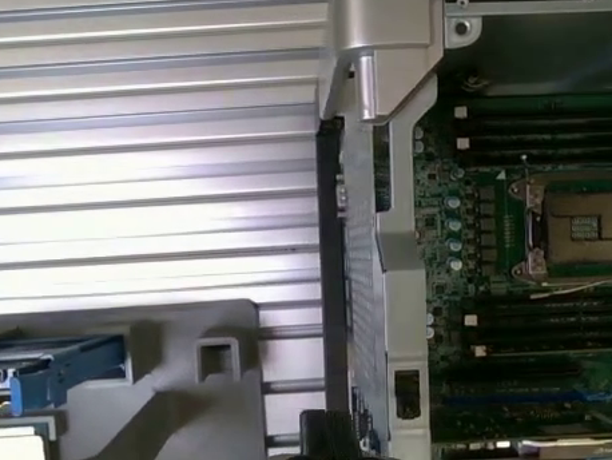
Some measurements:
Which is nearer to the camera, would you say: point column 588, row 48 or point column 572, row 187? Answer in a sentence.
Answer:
Of point column 588, row 48 and point column 572, row 187, the lower depth value goes to point column 588, row 48.
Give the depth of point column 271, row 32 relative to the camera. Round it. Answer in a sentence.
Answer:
The estimated depth of point column 271, row 32 from the camera is 38 centimeters.
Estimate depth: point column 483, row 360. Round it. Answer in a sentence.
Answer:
Looking through the camera, point column 483, row 360 is about 36 centimeters away.
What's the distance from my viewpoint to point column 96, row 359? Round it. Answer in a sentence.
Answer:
Looking through the camera, point column 96, row 359 is about 29 centimeters away.
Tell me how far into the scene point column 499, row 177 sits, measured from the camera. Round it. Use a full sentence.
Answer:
The camera's distance to point column 499, row 177 comes out to 37 centimeters.
